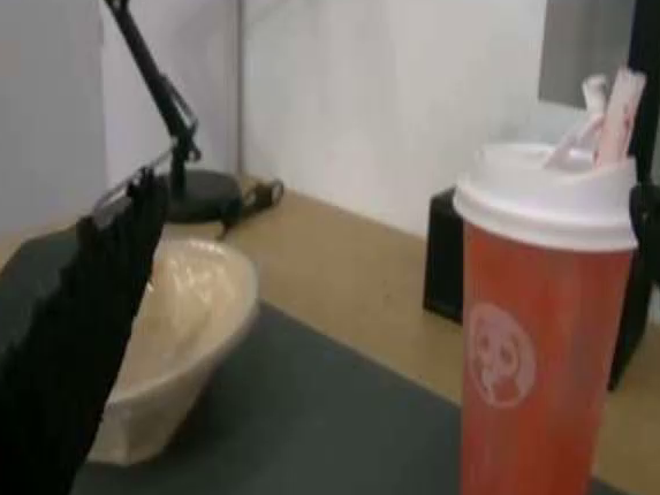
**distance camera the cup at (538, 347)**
24.7 cm

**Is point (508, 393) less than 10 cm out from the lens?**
No

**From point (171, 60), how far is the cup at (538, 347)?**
95.1 cm

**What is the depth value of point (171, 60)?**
105.8 cm

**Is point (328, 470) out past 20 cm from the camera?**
Yes

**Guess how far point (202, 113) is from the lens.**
102.9 cm

